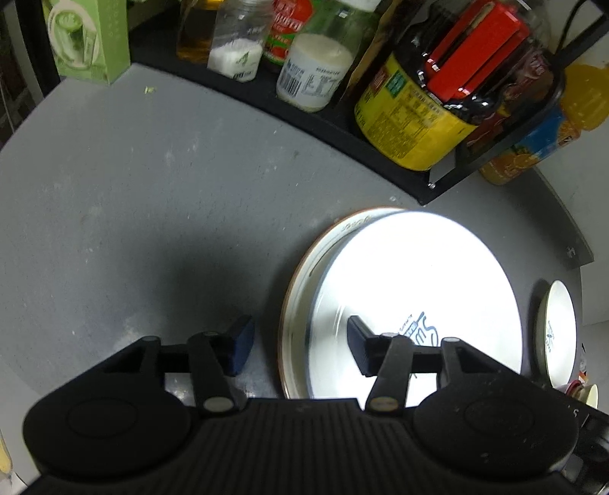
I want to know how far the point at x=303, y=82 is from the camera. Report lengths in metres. About 0.207 metres.
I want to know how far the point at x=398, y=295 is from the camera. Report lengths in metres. About 0.196 metres.
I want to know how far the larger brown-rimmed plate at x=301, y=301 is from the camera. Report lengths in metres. About 0.159 metres.
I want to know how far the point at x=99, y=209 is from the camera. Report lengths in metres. About 0.167 metres.
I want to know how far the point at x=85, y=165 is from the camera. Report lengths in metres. About 0.170 metres.
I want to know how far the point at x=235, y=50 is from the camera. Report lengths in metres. About 0.189 metres.
